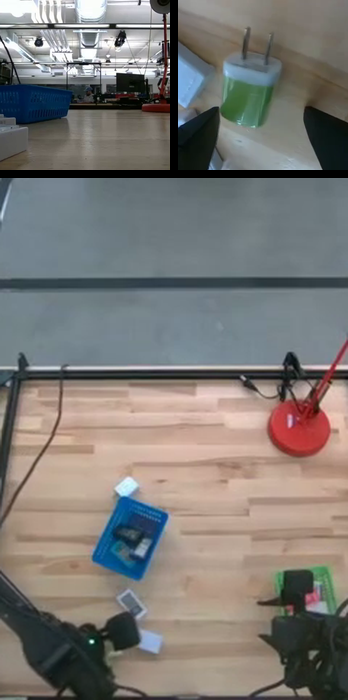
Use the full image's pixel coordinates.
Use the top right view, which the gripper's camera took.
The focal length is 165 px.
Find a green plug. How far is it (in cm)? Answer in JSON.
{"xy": [251, 91], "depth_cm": 8.4}
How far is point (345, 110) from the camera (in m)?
0.100
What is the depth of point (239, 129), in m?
0.129
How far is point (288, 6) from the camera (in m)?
0.085
